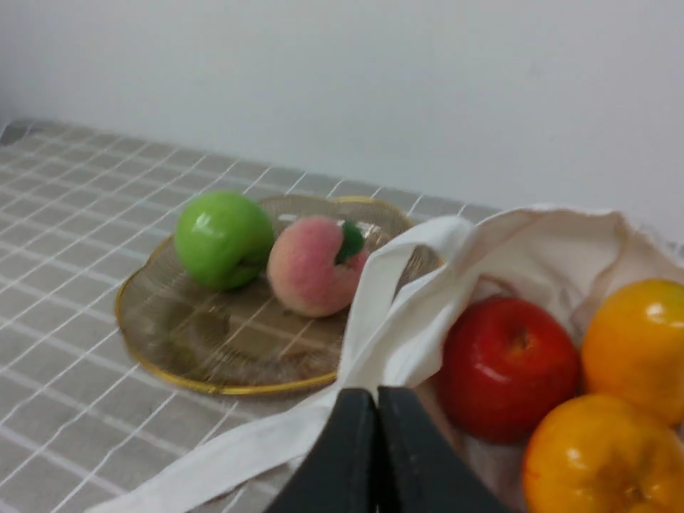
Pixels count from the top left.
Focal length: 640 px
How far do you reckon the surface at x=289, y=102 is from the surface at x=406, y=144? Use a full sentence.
The 3D distance between the surface at x=289, y=102 and the surface at x=406, y=144 comes to 13.0 centimetres.
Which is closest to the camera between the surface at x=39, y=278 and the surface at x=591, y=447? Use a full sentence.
Of the surface at x=39, y=278 and the surface at x=591, y=447, the camera is closer to the surface at x=591, y=447.
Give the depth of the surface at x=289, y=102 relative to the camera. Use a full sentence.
The surface at x=289, y=102 has a depth from the camera of 65.4 centimetres.
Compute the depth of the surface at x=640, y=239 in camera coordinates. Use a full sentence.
The picture puts the surface at x=640, y=239 at a depth of 33.2 centimetres.
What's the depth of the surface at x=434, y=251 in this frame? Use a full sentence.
From the lens, the surface at x=434, y=251 is about 32.9 centimetres away.
